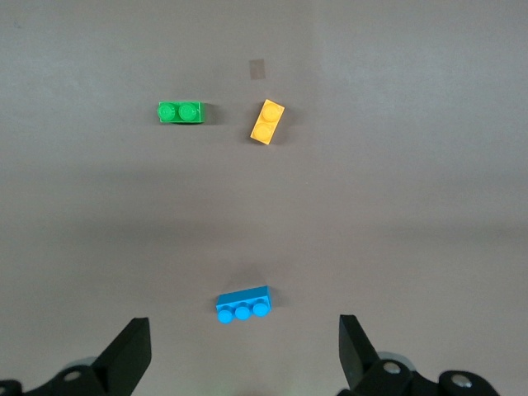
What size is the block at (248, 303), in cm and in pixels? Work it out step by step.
Actual size ≈ 9.8 cm
Opposite edges: (217, 310), (271, 299)
Apparent size = √((271 - 217)² + (310 - 299)²) = 55 px
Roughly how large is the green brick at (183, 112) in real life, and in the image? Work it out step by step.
Actual size ≈ 6.8 cm
Opposite edges: (157, 112), (204, 112)
Apparent size = 204 - 157 = 47 px
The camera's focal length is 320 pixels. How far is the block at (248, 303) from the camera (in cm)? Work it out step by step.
Depth = focal length · actual size / apparent size = 320 · 9.8 / 55 = 57.0 cm
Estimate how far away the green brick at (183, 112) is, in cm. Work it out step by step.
Depth = focal length · actual size / apparent size = 320 · 6.8 / 47 = 46.3 cm
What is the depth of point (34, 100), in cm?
52.0
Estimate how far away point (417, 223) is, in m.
0.57
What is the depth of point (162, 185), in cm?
55.3
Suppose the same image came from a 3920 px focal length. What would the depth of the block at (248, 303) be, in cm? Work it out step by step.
Depth = focal length · actual size / apparent size = 3920 · 9.8 / 55 = 698.5 cm
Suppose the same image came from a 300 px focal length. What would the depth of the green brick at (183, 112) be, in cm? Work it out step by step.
Depth = focal length · actual size / apparent size = 300 · 6.8 / 47 = 43.4 cm
